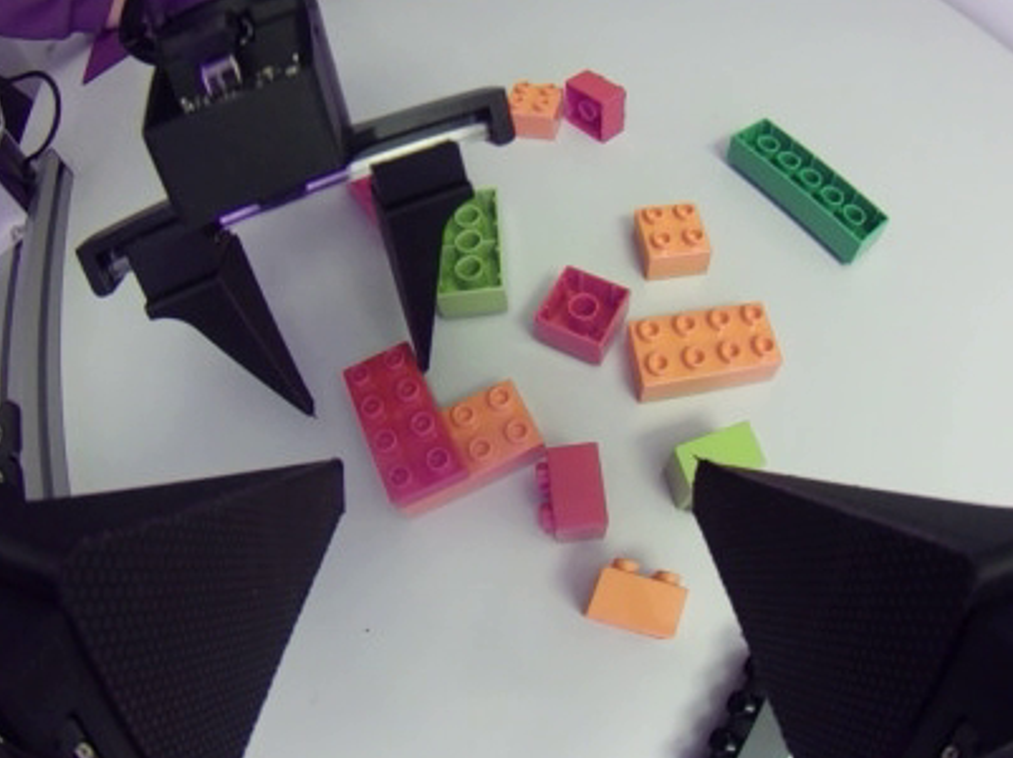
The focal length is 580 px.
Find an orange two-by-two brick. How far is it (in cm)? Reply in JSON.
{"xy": [675, 243], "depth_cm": 26.2}
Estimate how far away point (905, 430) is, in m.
0.224
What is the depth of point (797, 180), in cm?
28.0
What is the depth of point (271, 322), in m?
0.192
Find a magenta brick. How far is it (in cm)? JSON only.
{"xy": [579, 314], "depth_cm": 25.6}
